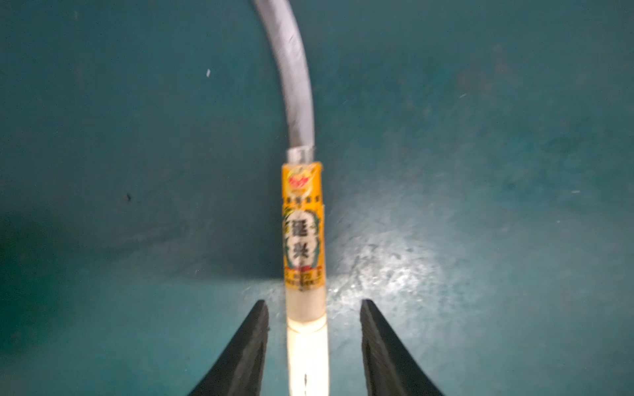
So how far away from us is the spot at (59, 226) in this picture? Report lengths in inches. 5 in
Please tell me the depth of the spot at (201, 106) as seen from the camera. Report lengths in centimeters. 12 cm
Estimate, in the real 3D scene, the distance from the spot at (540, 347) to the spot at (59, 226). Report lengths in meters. 0.30 m
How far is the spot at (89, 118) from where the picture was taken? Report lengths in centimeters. 12 cm
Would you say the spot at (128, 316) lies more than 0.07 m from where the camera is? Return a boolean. True
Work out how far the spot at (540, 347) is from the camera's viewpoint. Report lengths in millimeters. 143 mm
